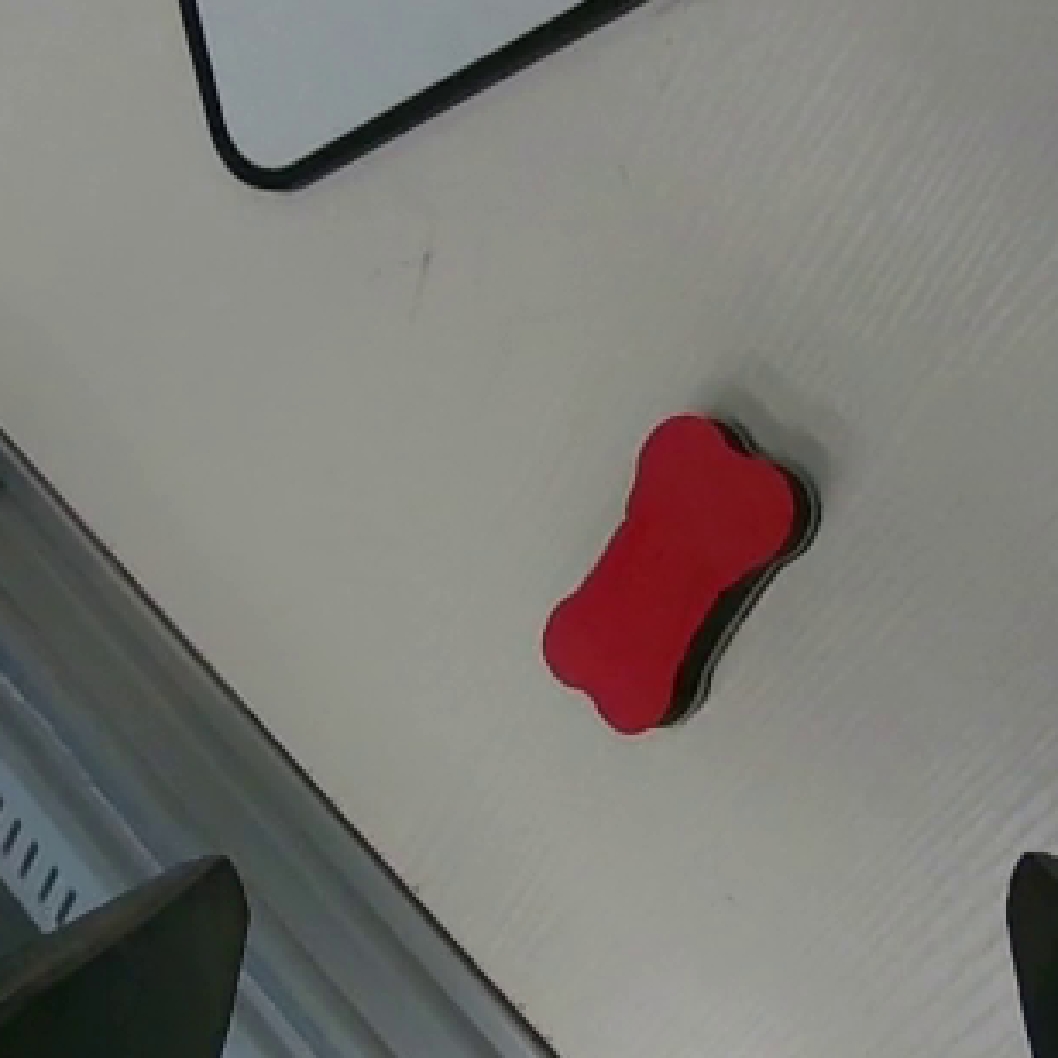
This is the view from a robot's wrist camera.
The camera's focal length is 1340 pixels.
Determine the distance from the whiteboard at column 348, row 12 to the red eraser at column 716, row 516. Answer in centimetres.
17.3
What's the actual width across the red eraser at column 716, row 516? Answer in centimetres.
3.5
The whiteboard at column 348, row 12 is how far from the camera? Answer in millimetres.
344
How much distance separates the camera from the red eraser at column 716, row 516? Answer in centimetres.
29.5
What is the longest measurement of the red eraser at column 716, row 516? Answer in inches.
2.7
